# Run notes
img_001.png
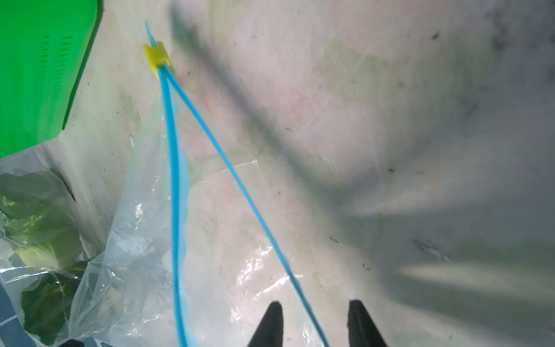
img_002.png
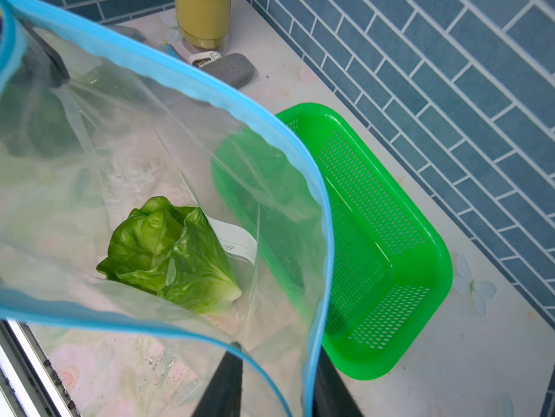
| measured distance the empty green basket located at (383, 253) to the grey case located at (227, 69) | 48.9 cm. |
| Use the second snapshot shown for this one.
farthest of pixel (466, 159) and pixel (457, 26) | Pixel (466, 159). |
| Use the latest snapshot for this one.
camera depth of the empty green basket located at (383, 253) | 46.8 cm. |
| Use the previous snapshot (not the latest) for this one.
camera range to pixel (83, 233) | 49.3 cm. |
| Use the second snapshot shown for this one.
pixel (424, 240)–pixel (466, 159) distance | 20.8 cm. |
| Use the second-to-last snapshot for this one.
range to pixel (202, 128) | 14.3 cm. |
